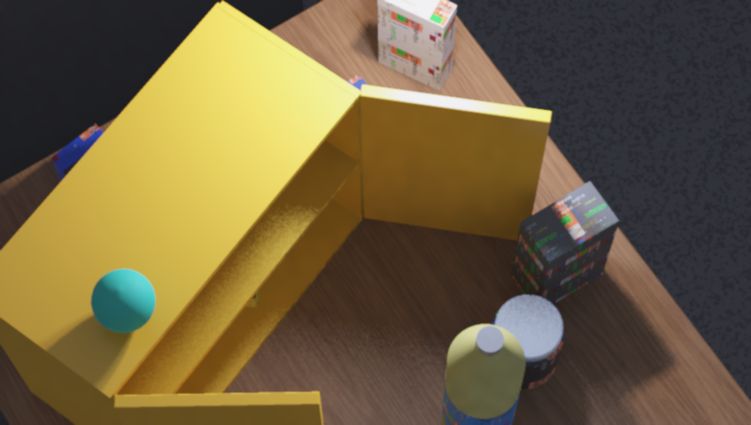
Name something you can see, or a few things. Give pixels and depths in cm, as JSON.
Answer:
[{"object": "bottle", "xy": [483, 377], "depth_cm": 191.5}, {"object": "box", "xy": [564, 244], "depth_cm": 206.3}]

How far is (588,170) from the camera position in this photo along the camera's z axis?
325.0cm

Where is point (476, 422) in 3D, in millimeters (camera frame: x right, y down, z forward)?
(118, 244, 2025)

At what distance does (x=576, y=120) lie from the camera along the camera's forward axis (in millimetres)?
3290

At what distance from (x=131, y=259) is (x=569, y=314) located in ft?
2.04

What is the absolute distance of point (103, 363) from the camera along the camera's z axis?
1.82 meters

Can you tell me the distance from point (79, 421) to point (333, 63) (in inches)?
23.58

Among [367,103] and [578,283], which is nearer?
[367,103]

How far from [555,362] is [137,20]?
1.08m

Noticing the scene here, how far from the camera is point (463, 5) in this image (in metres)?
3.39

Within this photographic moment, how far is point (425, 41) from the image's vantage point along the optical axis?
2.24 meters

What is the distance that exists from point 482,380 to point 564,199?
0.927ft

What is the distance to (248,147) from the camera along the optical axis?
192.0cm

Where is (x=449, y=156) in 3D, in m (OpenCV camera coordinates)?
(0.087, -0.066, 2.053)

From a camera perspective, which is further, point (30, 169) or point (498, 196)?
point (30, 169)

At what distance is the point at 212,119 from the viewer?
1.93 m

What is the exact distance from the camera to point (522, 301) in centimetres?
210.2
